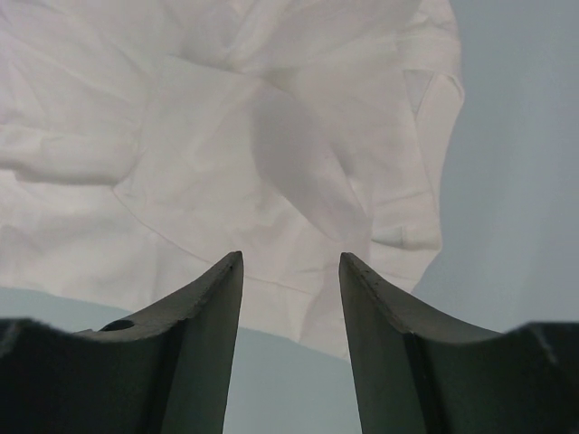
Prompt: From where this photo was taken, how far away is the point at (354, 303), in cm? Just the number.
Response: 11.7

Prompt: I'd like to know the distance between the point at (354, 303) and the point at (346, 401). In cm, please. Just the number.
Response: 25.0

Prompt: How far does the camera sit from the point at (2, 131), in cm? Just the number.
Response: 26.9

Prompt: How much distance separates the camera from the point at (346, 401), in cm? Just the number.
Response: 32.3

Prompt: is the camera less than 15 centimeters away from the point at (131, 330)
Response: yes

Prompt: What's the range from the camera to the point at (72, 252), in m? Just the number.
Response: 0.289

